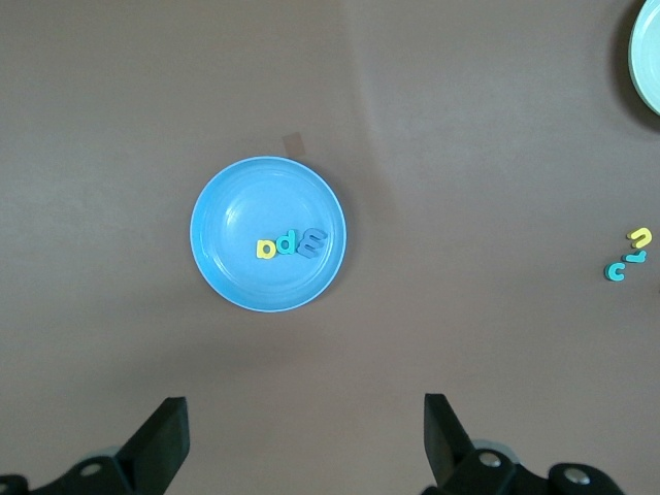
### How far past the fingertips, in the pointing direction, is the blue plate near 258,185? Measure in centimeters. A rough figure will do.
36 centimeters or so.

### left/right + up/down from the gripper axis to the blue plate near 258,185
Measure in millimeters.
Shift 87 millimeters to the left and 117 millimeters up.

